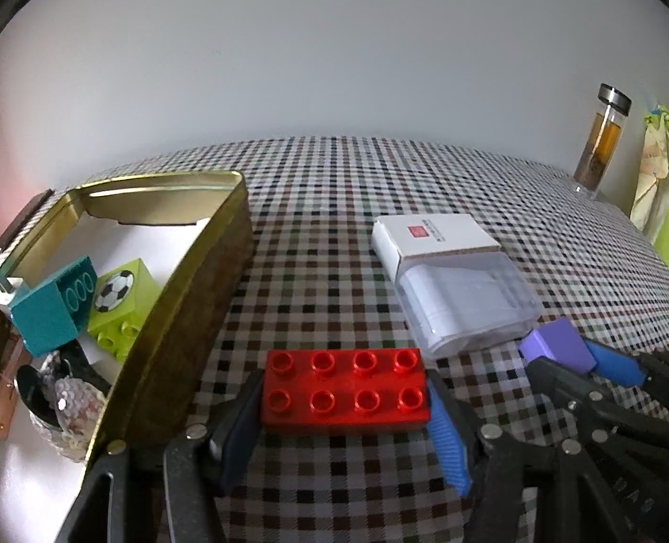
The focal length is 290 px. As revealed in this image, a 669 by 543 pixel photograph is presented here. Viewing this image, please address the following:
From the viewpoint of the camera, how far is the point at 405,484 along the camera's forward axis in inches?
3.63

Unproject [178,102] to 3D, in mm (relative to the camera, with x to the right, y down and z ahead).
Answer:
(-220, -246, 319)

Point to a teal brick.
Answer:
(53,303)

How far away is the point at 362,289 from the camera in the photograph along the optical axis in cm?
17.0

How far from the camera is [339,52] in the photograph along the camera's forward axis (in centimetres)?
30.1

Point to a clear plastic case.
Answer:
(468, 303)

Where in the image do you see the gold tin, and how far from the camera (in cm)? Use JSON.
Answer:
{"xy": [194, 279], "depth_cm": 11.3}

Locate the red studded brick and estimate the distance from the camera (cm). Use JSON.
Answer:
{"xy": [345, 390], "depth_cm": 9.7}

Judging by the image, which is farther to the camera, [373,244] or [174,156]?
[174,156]

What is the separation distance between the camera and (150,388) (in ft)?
0.270

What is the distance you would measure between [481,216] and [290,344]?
208mm

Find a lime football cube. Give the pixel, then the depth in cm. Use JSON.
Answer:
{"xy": [122, 299], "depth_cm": 10.8}

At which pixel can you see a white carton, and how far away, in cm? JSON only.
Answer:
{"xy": [435, 236], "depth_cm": 16.9}

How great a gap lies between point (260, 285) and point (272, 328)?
0.108 feet

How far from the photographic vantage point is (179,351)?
10.3 cm

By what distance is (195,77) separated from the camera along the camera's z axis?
0.985 ft

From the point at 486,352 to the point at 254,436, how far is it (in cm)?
12.5

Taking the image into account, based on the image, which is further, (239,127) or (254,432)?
(239,127)

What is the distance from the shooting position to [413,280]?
15.2 centimetres

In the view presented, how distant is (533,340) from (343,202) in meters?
0.178

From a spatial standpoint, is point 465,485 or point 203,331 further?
point 203,331

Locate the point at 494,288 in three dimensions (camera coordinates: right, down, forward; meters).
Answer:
(0.091, 0.008, 0.148)

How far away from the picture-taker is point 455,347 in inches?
5.16
